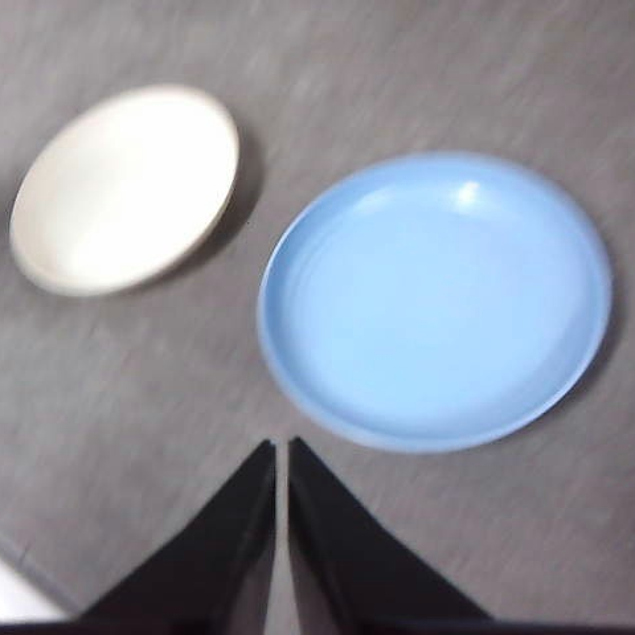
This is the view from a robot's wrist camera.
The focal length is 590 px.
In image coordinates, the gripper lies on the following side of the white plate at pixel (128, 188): right.
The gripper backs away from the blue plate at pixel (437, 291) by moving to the left.
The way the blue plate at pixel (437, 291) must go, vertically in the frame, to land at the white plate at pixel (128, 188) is up.
